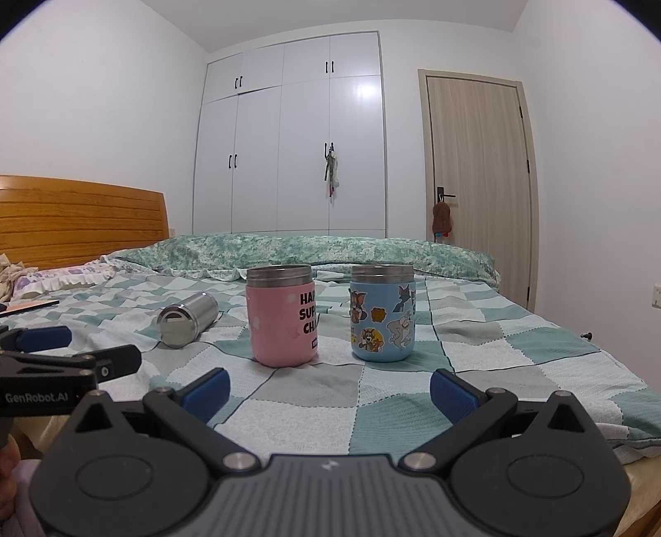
the pink cup @ <282, 316> further than 0.52 m from cam
no
camera to the blue cartoon cup @ <382, 312> distance pls
The blue cartoon cup @ <382, 312> sits about 0.341 m away.
From where this photo was taken, how far away is the spot at <536, 234>?
The camera is 1.962 m from the spot at <536, 234>.
Which lies at a shorter distance from the camera: the spot at <527, 386> or the spot at <170, 179>?
The spot at <527, 386> is closest.
What's the depth of the spot at <400, 313> in this frame?
Its depth is about 0.342 m.
Report the depth value at the spot at <541, 324>.
I'd say 0.395 m.
